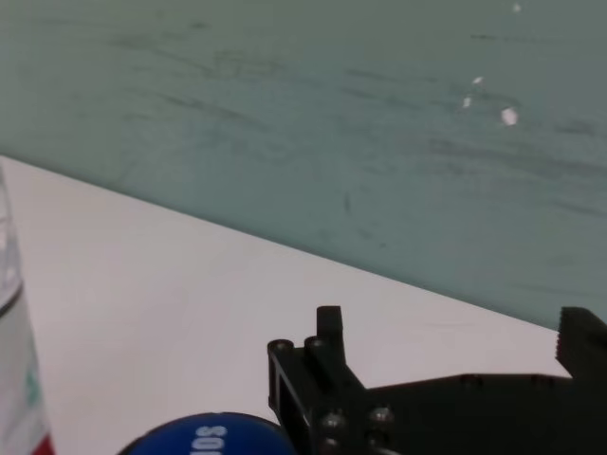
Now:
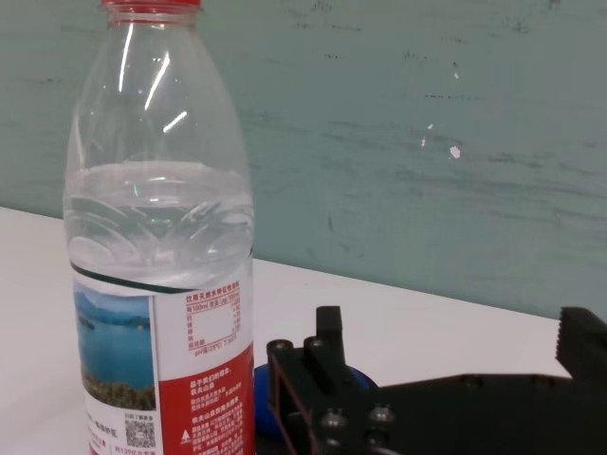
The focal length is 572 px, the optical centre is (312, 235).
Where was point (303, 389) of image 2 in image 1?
on the gripper
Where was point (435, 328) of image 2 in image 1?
[464, 356]
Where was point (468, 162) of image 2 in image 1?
[525, 130]
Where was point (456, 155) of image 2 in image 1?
[511, 121]
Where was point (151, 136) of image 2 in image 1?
out of view
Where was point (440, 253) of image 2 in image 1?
[485, 251]
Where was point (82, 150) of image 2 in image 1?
out of view
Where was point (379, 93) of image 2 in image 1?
[411, 34]
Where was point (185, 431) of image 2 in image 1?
out of view
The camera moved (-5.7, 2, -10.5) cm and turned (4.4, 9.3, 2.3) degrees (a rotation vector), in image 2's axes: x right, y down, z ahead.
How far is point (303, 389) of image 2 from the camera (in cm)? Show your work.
In image 1: it moves with the camera, so can't triangulate
Estimated depth ≈ 12.6 cm
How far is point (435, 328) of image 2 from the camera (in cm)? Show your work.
In image 1: (464, 356)
Lens distortion: small
With the camera's turn undone = (464, 356) rotated by (-4.4, -9.3, -2.3) degrees = (375, 394)
Parallax in y = 394 − 328 = 66 px
Pixels from centre = 394 − 235 = 159 px
Depth = (focal length × move down − pixels from centre × move ahead) / parallax = (572 × 2 − 159 × (-10.5)) / 66 = (1144 − (-1669.5)) / 66 = 2813.5 / 66 = 42.6 cm
